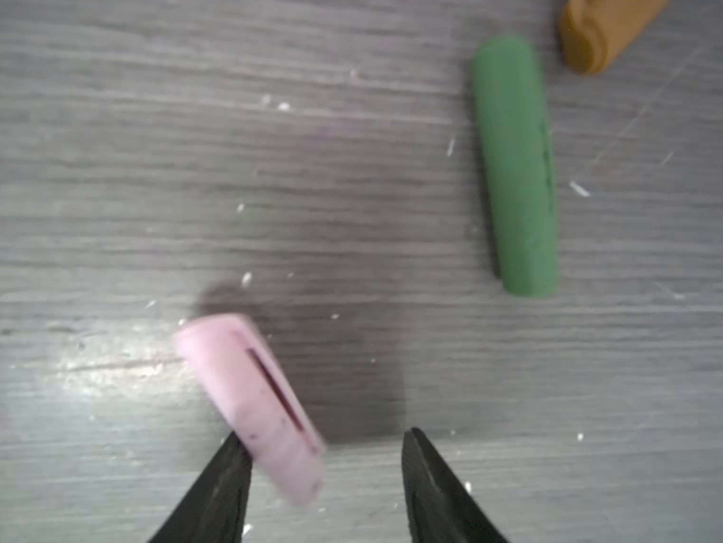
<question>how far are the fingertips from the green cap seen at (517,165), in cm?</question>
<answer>It's 8.6 cm.</answer>
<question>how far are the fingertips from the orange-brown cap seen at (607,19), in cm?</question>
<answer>It's 11.9 cm.</answer>
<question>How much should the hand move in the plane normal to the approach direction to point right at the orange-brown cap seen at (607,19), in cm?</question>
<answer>The gripper should go 5.9 cm right and 10.1 cm up.</answer>
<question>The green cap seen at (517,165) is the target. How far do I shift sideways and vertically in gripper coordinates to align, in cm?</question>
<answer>In the tool frame, pointing the fingers straight at the green cap seen at (517,165) calls for a shift of 4.3 cm right and 7.3 cm up.</answer>
